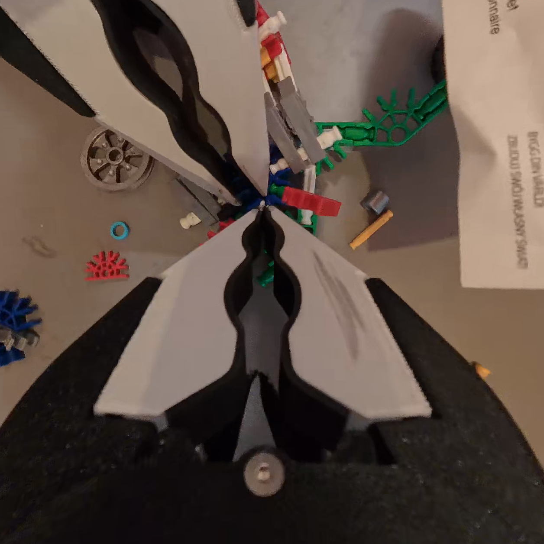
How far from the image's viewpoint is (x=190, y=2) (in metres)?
0.09

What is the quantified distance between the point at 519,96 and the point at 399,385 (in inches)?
2.75

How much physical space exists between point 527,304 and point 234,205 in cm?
13.9

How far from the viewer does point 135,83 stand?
11.1 centimetres

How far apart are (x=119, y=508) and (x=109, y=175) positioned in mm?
170

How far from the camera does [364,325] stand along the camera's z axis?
0.08 meters

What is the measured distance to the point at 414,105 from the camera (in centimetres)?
15.3

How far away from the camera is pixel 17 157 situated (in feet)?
0.63

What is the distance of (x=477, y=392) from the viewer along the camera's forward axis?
70 mm

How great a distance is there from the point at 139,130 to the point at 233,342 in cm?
8.7

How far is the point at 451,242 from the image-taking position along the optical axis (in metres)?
0.17

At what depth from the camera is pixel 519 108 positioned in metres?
0.08

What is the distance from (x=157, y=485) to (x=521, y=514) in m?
0.05

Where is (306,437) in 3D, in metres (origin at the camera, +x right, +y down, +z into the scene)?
(0.016, 0.076, 0.167)

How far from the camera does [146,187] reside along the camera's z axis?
0.18 m

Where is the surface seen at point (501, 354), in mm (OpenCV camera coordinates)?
(103, 36, 161)

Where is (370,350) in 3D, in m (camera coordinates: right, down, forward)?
(0.021, 0.017, 0.078)
